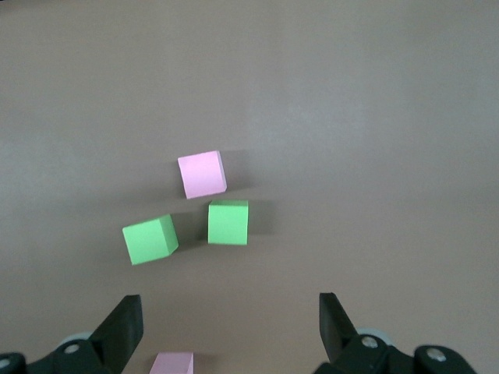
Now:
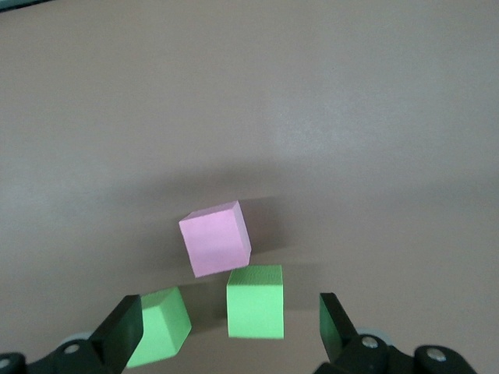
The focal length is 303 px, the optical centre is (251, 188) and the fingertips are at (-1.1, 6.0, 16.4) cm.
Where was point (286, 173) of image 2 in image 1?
[255, 133]
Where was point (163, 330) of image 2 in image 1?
[160, 237]
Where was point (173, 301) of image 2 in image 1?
[167, 221]
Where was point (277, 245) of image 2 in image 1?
[246, 185]
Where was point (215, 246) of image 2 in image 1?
[202, 177]
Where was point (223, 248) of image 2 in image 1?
[208, 178]
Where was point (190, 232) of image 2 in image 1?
[185, 165]
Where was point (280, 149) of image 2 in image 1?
[251, 116]
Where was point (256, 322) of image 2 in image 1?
[228, 232]
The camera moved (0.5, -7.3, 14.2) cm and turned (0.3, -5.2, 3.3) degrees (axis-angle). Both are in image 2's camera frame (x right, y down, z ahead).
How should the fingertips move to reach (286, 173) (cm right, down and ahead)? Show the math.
In image 1: (255, 133)
Lens distortion: small
With the camera's turn undone = (255, 133) rotated by (-0.3, 5.2, -3.3) degrees = (279, 133)
Parallax in y = 133 - 173 = -40 px
Pixels from centre = 133 - 188 = -55 px
Depth = (focal length * move down - pixels from centre * move ahead) / parallax = (303 * (-7.3) - (-55) * 14.2) / (-40) = (-2211.9 - (-781)) / (-40) = -1430.9 / (-40) = 35.8 cm
Right of the camera = (x - centre x) * depth / focal length = (286 - 251) * 35.8 / 303 = 4.1 cm
Down from the camera = (y - centre y) * depth / focal length = (173 - 188) * 35.8 / 303 = -1.8 cm
From the fingertips = (right, down, depth) - fingertips = (4.1, -1.8, 35.8) - (-1.1, 6.0, 16.4) = (5.2, -7.8, 19.4) cm
Between the fingers? no
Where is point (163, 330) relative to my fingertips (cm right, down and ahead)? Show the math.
In image 1: (160, 237)
Lens distortion: small
With the camera's turn undone = (160, 237) rotated by (-0.3, 5.2, -3.3) degrees = (192, 242)
Parallax in y = 242 - 330 = -88 px
Pixels from centre = 242 - 188 = 54 px
Depth = (focal length * move down - pixels from centre * move ahead) / parallax = (303 * (-7.3) - 54 * 14.2) / (-88) = (-2211.9 - 766.8) / (-88) = -2978.7 / (-88) = 33.8 cm
Right of the camera: about -10.0 cm
Down from the camera: about 16.1 cm
From the fingertips = (right, down, depth) - fingertips = (-10.0, 16.1, 33.8) - (-1.1, 6.0, 16.4) = (-8.9, 10.1, 17.4) cm
Between the fingers? no
